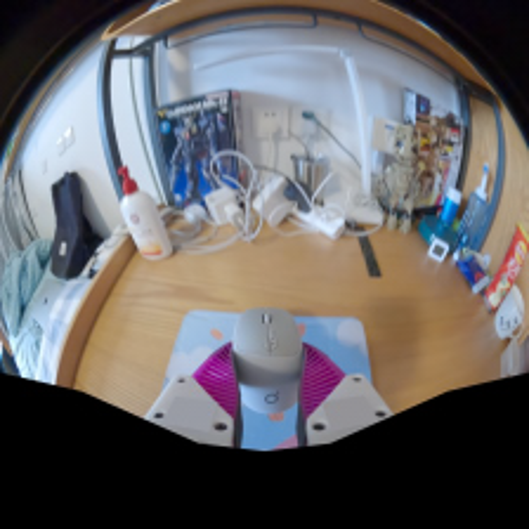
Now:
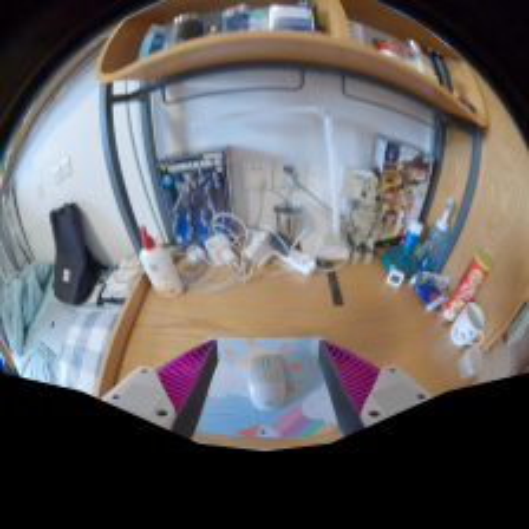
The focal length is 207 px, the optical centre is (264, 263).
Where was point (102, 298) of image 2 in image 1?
[93, 270]
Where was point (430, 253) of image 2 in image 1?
[470, 228]
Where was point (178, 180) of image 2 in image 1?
[177, 126]
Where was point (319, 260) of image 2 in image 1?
[349, 222]
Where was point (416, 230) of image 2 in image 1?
[455, 197]
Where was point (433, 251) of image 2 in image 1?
[473, 225]
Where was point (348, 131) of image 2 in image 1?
[373, 81]
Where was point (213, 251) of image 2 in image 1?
[213, 206]
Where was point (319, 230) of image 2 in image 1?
[347, 188]
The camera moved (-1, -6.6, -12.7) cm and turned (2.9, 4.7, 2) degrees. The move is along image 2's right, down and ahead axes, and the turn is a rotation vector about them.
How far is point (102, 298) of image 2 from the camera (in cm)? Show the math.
In image 1: (93, 270)
Lens distortion: too large to triangulate
Depth ~ 61.2 cm
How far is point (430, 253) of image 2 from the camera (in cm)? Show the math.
In image 1: (470, 228)
Lens distortion: too large to triangulate
Depth ~ 47.8 cm
